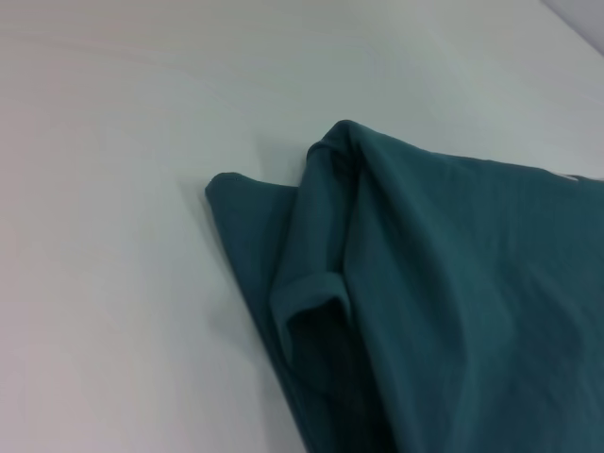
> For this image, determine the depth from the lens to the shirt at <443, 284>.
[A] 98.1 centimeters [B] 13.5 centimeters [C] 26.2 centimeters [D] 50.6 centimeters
C
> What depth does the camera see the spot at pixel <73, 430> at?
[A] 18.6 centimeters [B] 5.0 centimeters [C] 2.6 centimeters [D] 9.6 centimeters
A
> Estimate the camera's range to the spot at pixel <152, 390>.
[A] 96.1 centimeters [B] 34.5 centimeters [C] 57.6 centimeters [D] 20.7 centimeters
D
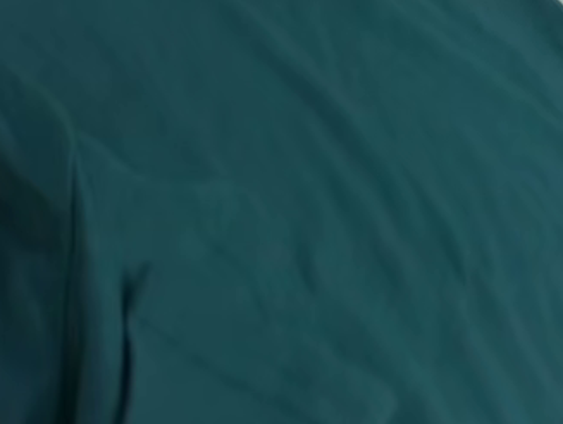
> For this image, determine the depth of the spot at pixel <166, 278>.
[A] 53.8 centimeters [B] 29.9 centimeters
B
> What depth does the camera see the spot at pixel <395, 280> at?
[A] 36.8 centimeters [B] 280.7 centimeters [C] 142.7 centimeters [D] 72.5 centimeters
A
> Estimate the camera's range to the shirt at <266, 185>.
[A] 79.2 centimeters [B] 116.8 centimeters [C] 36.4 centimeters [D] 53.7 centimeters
C
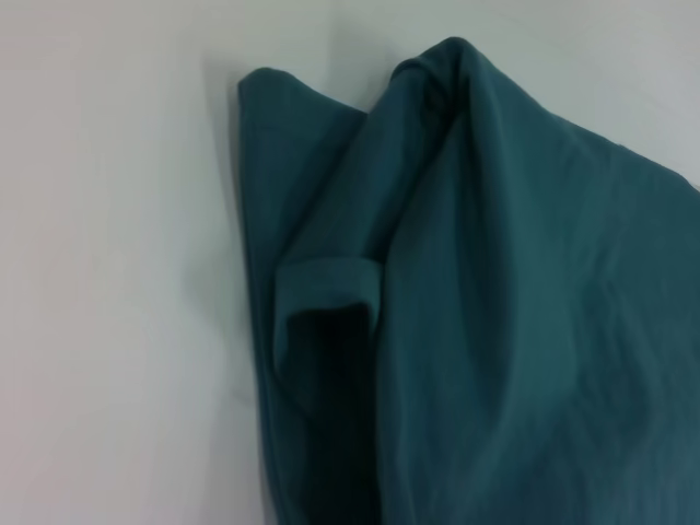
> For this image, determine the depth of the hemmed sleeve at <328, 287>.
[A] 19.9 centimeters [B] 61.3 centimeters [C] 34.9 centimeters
A
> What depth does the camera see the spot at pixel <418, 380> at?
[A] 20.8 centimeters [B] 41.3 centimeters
A
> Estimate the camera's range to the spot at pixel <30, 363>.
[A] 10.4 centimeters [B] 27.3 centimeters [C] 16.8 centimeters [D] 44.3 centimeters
C
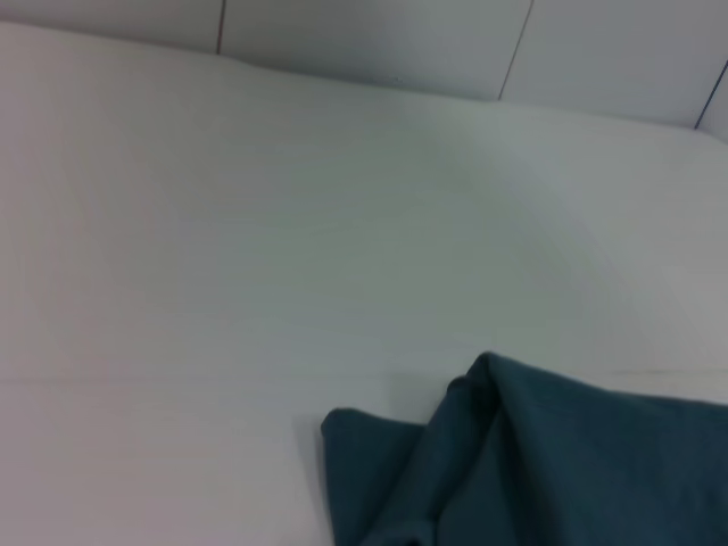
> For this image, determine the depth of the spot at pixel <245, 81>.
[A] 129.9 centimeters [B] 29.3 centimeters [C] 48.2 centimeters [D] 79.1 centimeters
D
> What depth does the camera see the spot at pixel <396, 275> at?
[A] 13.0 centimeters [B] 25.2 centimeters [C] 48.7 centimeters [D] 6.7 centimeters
C
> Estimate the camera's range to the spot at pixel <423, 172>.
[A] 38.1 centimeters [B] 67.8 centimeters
B
